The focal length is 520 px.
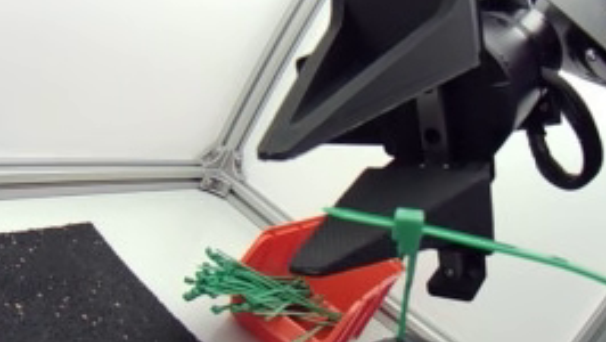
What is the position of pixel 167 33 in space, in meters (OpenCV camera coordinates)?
(-0.207, -0.205, 0.739)

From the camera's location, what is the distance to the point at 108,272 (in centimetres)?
56.4

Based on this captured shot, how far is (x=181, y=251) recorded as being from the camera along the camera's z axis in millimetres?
710

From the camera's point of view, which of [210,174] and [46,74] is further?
[210,174]

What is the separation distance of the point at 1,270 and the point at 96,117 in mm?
308

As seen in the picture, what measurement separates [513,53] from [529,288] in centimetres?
64.0

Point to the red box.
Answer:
(340,272)

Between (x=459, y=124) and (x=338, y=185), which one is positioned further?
(x=338, y=185)

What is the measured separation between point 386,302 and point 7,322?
58.4cm

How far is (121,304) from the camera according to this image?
1.721ft

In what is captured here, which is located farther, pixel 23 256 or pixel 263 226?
pixel 263 226

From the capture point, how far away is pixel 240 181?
3.149 ft

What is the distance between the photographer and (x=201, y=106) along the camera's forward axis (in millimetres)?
888

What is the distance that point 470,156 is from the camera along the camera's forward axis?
190mm

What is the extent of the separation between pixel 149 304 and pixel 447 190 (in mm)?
457

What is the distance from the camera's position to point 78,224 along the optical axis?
0.61m

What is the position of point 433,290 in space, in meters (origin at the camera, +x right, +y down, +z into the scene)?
(0.057, 0.052, 0.217)

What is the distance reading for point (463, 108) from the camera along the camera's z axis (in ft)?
0.61
